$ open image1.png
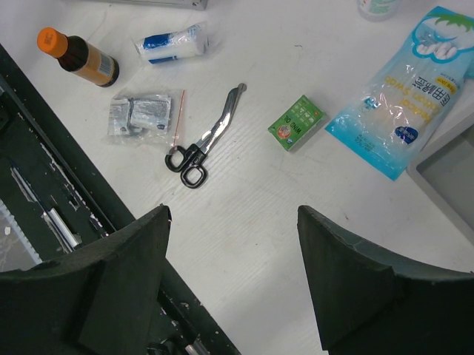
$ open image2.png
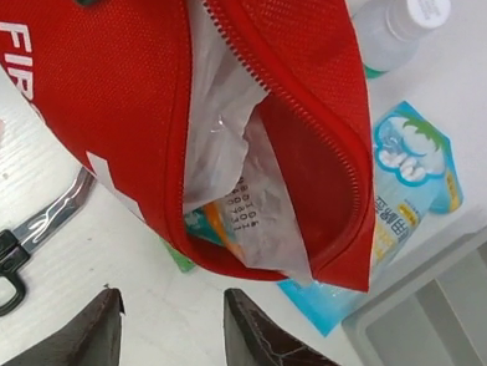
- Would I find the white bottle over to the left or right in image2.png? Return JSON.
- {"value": "right"}
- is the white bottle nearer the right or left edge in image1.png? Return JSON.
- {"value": "right"}
